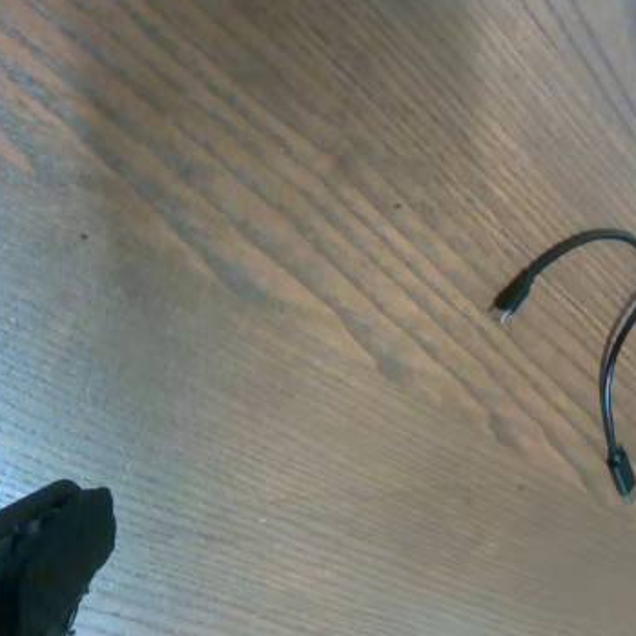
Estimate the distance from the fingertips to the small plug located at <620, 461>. That's about 0.335 meters.
